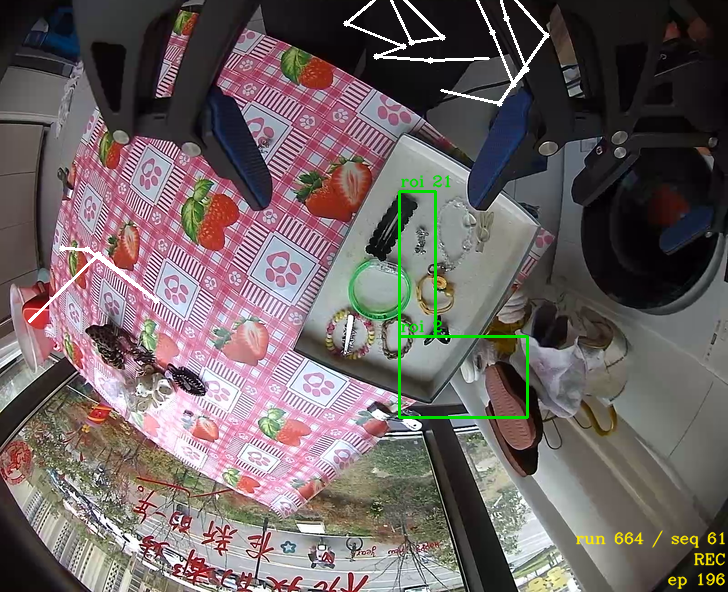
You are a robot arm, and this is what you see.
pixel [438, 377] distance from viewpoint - 38.9 cm
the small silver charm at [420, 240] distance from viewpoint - 33.7 cm
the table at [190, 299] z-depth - 34.6 cm
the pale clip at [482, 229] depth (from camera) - 33.9 cm
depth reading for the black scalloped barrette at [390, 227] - 33.1 cm
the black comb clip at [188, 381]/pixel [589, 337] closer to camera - The black comb clip at [188, 381]
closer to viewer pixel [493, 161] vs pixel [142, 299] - Pixel [493, 161]
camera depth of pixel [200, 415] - 40.4 cm
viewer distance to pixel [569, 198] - 81.7 cm
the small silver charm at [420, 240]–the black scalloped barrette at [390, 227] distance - 4.0 cm
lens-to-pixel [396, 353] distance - 37.9 cm
